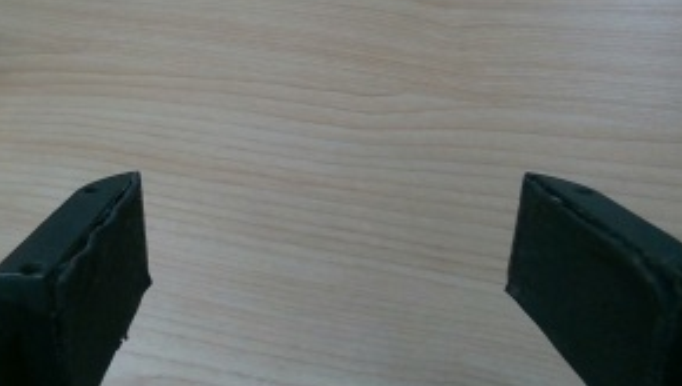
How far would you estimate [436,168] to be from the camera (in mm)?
181

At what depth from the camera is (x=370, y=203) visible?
6.80 inches

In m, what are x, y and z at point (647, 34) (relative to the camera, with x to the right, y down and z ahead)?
(0.124, -0.065, 0.219)

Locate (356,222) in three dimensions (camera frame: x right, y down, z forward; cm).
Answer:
(0.4, 0.9, 16.9)

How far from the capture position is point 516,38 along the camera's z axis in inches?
8.69

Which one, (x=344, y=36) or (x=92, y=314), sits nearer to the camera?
(x=92, y=314)

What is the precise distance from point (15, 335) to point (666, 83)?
0.222 meters

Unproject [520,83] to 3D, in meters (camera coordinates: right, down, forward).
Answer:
(0.069, -0.042, 0.204)

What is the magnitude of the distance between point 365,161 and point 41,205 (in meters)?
0.120

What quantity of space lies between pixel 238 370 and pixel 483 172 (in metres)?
0.102

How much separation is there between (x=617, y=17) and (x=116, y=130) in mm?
215

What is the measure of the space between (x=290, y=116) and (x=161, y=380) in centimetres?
10.6

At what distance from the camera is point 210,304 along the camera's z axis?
0.501 ft

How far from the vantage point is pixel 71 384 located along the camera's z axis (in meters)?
0.064

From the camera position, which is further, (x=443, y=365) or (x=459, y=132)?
(x=459, y=132)

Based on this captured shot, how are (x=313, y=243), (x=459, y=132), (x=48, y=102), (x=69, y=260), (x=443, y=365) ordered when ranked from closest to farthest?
1. (x=69, y=260)
2. (x=443, y=365)
3. (x=313, y=243)
4. (x=459, y=132)
5. (x=48, y=102)

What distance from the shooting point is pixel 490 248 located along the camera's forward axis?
0.530 ft

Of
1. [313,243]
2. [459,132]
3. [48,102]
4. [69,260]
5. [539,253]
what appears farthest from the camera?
[48,102]

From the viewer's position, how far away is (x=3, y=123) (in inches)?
8.04

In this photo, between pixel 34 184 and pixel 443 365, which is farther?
pixel 34 184

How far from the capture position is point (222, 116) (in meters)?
0.201

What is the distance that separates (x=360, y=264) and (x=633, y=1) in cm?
17.6

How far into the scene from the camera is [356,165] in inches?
7.19
